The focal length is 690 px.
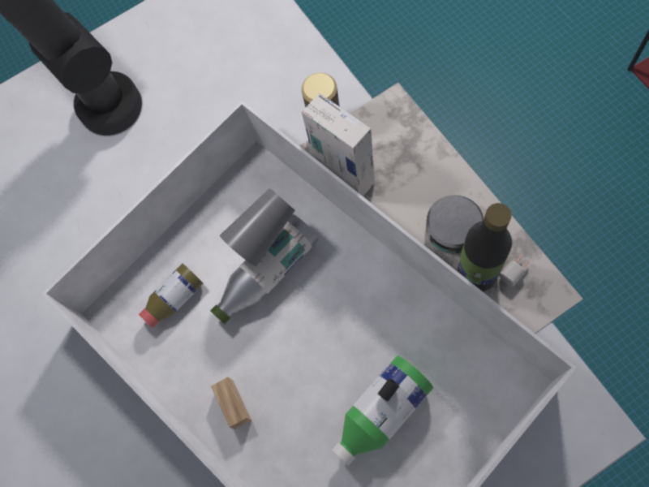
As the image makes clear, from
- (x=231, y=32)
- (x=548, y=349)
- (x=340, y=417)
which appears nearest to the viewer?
(x=548, y=349)

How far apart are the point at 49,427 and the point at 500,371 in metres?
0.664

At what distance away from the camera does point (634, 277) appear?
195.1 centimetres

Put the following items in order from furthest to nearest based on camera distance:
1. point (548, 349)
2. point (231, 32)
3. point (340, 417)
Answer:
point (231, 32)
point (340, 417)
point (548, 349)

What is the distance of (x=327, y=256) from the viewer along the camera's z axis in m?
1.065

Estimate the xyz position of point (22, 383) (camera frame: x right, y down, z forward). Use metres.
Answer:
(-0.458, 0.212, 1.047)

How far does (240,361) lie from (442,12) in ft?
5.529

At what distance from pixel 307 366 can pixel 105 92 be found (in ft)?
1.787

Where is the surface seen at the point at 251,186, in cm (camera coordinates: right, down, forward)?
(-11.7, -9.3, 111.8)

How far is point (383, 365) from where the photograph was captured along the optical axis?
1000 millimetres

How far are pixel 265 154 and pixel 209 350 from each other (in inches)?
13.02

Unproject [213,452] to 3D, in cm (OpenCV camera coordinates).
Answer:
(-15.5, 29.2, 96.5)

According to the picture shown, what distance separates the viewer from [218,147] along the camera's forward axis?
1.065m

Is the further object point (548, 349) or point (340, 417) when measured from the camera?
point (340, 417)

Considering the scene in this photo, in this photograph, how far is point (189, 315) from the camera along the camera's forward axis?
105.4 cm

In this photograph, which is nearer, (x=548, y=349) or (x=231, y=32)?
(x=548, y=349)

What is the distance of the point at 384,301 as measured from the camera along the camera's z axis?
103.2 centimetres

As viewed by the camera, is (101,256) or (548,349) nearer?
(548,349)

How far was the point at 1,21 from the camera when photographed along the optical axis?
2.487m

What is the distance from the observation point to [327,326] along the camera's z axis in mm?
1027

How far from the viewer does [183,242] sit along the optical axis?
1.096 metres

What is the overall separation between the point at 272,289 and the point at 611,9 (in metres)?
1.780

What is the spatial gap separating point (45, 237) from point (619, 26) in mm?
1918
